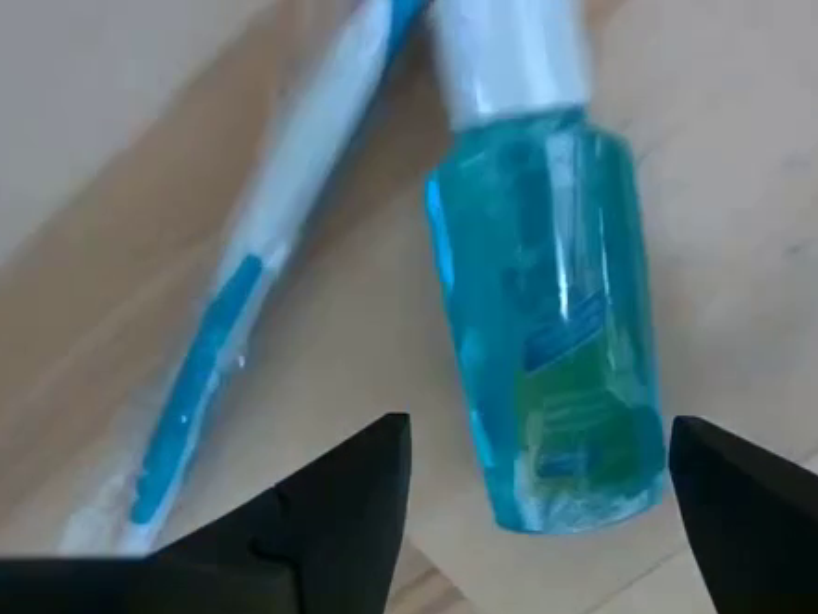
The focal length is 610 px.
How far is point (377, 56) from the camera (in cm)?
9.9
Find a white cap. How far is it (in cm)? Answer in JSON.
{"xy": [511, 43], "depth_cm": 8.9}
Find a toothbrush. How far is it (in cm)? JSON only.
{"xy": [312, 128], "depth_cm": 10.2}
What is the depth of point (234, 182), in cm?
11.1
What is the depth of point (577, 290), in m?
0.09
